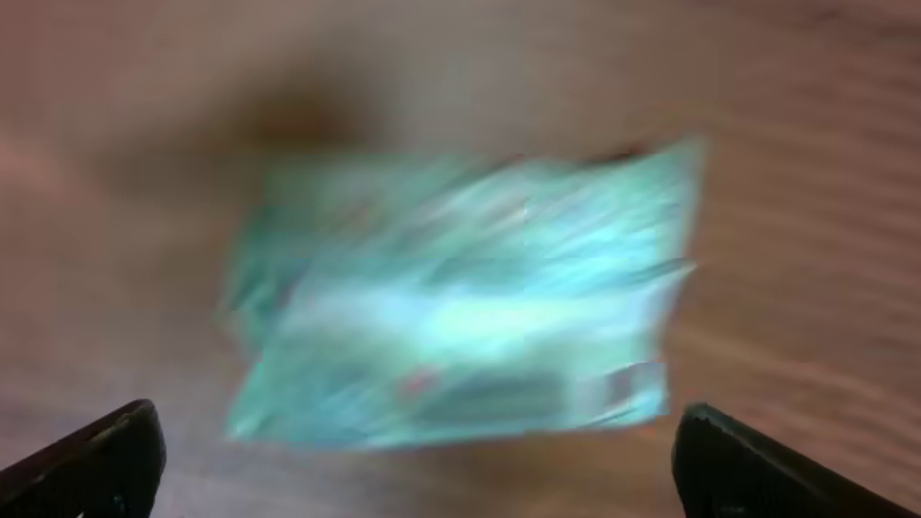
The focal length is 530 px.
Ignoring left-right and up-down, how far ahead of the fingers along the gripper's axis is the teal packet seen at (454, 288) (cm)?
About 6.4 centimeters
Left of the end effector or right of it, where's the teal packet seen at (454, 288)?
Right
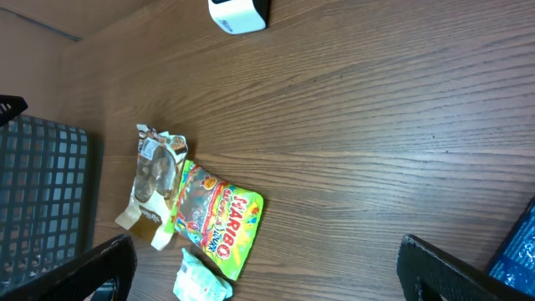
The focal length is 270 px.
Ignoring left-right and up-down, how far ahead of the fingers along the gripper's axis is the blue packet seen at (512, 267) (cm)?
About 10.4 centimeters
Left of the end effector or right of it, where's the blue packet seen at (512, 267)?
Right
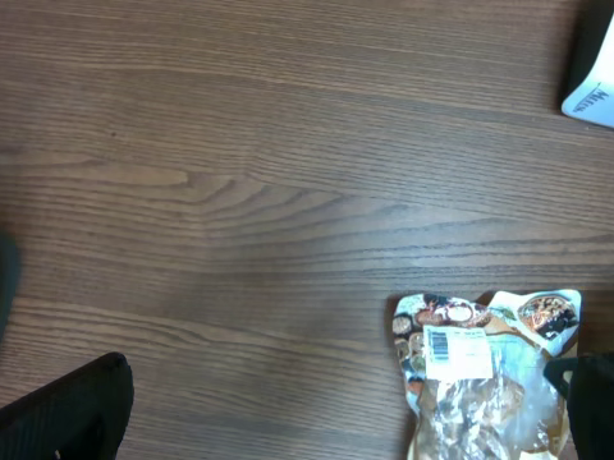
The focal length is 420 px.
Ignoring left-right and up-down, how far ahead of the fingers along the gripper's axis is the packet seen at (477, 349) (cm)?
About 18.0 centimeters
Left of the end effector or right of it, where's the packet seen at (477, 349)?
Right
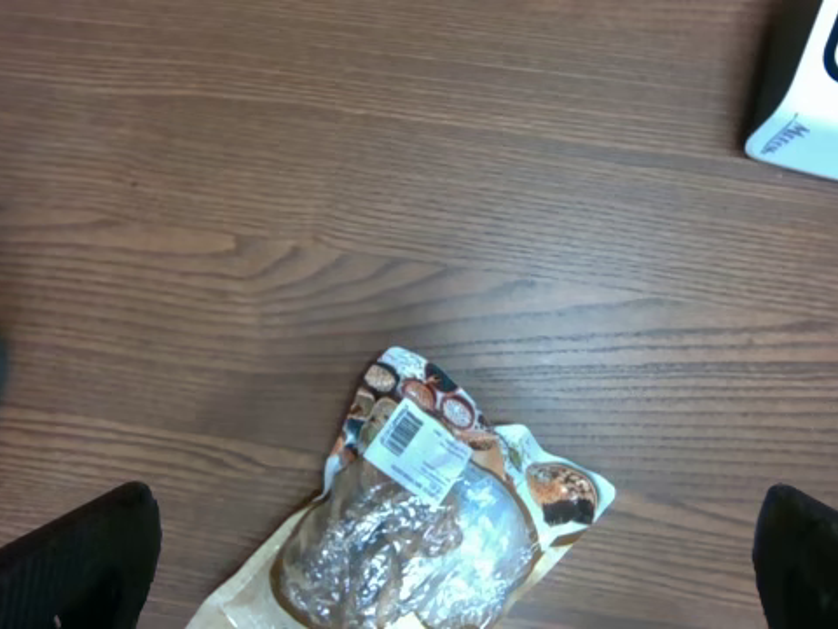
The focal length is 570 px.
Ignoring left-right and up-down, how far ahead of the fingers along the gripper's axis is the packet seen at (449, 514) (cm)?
About 15.8 centimeters
